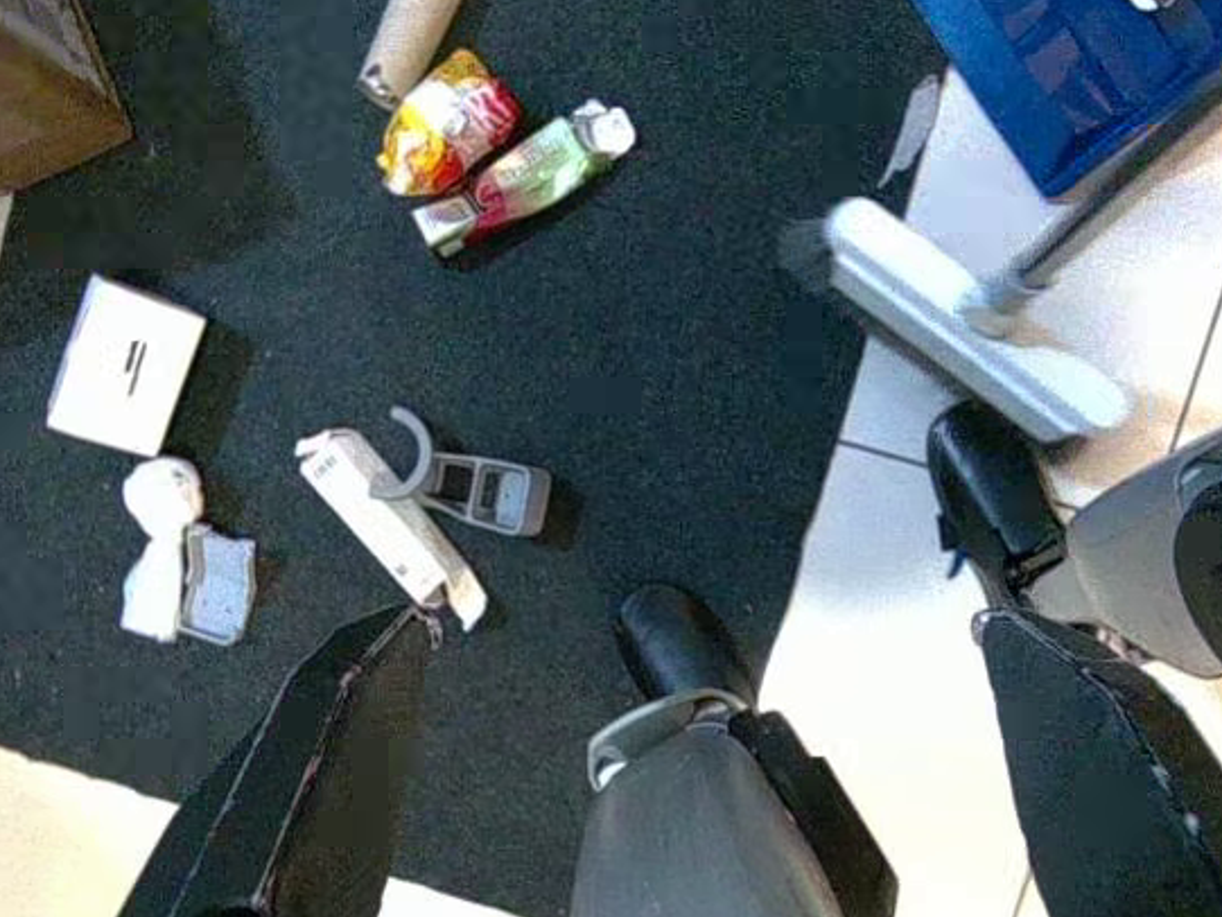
the small white box at (129, 364) measured length: 104 mm
the small white box at (129, 364) observed depth: 601 mm
